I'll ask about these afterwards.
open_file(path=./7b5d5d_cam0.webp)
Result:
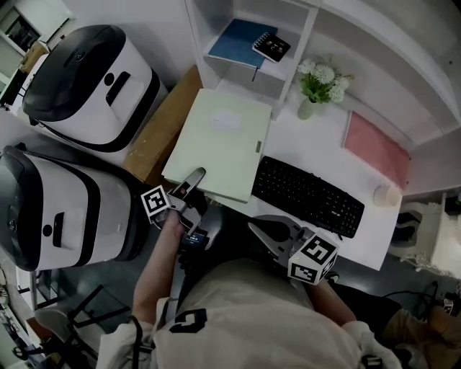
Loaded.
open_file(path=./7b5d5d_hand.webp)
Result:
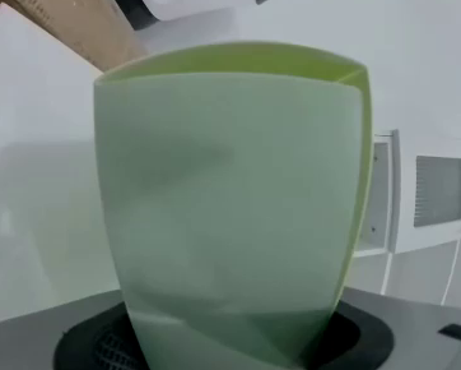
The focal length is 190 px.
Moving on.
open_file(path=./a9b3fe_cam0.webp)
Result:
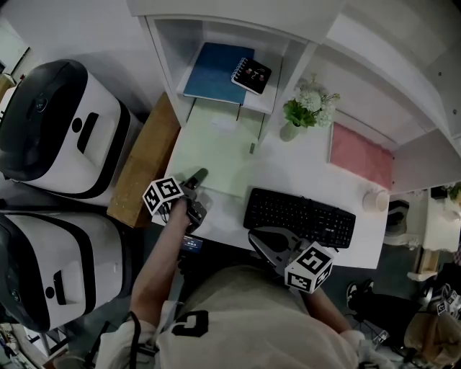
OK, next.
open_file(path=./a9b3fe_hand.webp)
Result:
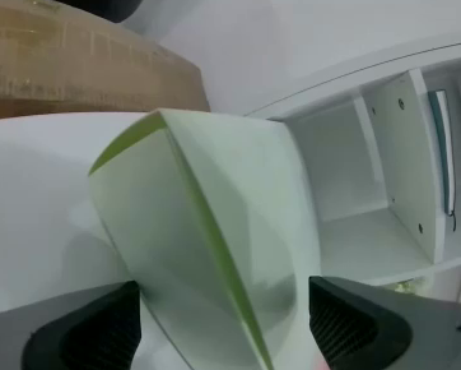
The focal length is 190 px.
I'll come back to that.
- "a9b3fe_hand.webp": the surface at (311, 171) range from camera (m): 0.44
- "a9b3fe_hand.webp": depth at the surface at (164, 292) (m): 0.07
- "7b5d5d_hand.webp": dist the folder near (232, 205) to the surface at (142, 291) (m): 0.05
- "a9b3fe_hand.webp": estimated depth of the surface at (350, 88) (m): 0.18
